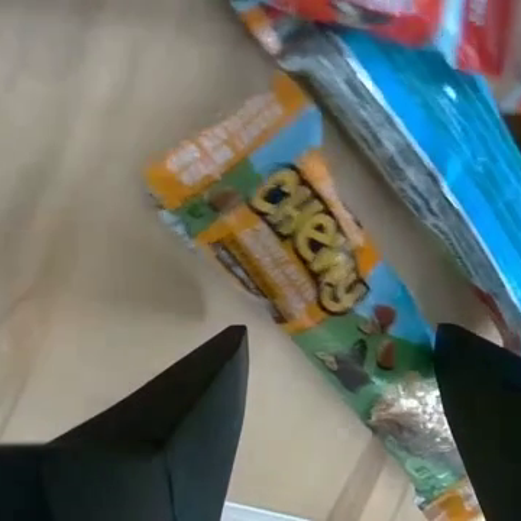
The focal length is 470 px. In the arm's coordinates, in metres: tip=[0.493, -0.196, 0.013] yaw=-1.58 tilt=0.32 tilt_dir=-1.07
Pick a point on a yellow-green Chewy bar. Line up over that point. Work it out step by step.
Yellow-green Chewy bar: at (313, 290)
Spot straight below the gripper: (341, 341)
Error right in the picture ≈ -0.007 m
Error up in the picture ≈ 0.013 m
Picture right, in the arm's axes = (cos(yaw), sin(yaw)) = (cos(-1.58), sin(-1.58)) = (-0.009, -1.000)
Picture up, in the arm's axes = (-sin(yaw), cos(yaw)) = (1.000, -0.009)
Move = error right × picture right + error up × picture up = -0.007 × (-0.009, -1.000) + 0.013 × (1.000, -0.009) = (0.013, 0.007) m
Goal = tip + move = (0.493, -0.196) + (0.013, 0.007) = (0.506, -0.189) m
Distance to move = √(0.013² + 0.007²) = 0.015 m
Lined up already (within 0.02 m)? 0.015 < 0.02, so yes
